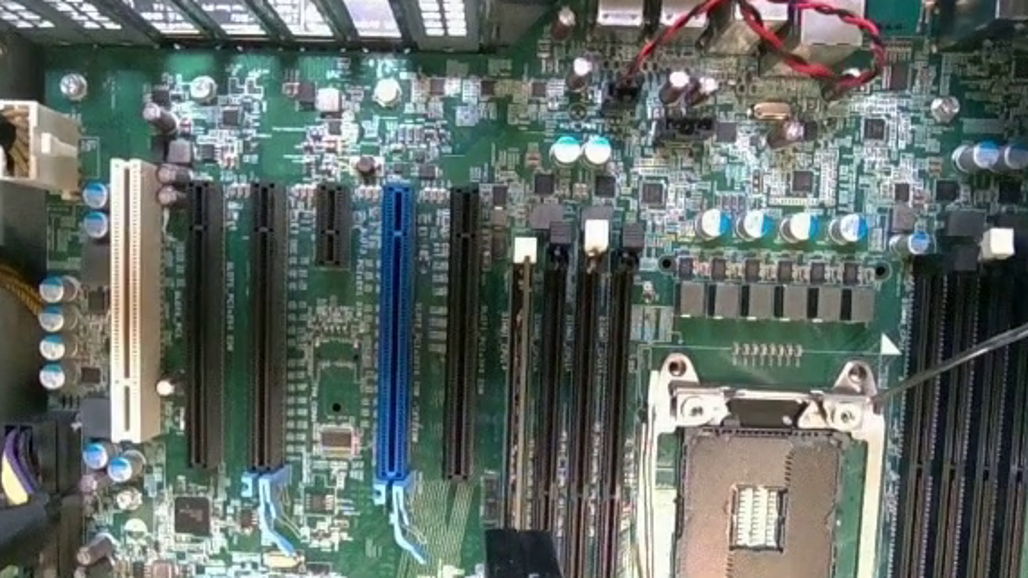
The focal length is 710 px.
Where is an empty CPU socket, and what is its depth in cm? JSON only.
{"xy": [767, 494], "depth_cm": 22.4}
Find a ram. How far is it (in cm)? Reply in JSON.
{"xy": [524, 393], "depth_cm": 22.3}
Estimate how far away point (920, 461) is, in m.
0.22
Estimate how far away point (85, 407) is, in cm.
22.6
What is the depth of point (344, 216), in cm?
21.9
